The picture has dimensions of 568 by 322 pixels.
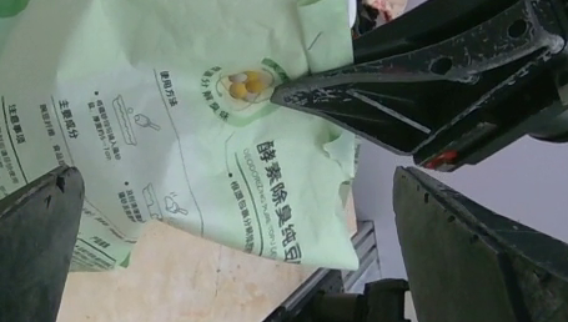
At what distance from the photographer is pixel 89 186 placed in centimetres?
24.7

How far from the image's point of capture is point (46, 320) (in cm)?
12.1

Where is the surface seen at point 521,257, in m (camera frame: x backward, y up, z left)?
(-0.090, -0.015, -0.037)

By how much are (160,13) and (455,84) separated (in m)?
0.14

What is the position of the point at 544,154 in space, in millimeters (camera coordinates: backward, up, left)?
(-908, 13, -417)

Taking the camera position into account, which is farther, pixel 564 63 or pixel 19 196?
pixel 564 63

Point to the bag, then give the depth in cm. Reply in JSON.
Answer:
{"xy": [161, 111], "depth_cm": 25.0}

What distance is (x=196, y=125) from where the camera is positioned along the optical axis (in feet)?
0.84

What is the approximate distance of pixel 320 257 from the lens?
32.9cm

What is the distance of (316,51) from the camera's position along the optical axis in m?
0.25

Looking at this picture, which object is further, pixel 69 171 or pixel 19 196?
pixel 69 171

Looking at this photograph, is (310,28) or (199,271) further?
(199,271)

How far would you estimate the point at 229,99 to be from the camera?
0.851 feet

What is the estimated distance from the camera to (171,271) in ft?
1.60

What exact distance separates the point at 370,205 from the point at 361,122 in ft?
2.54

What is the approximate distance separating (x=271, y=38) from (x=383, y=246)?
845 mm

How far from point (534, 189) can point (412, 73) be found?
777 millimetres

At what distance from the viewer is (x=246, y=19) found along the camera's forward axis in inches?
9.56
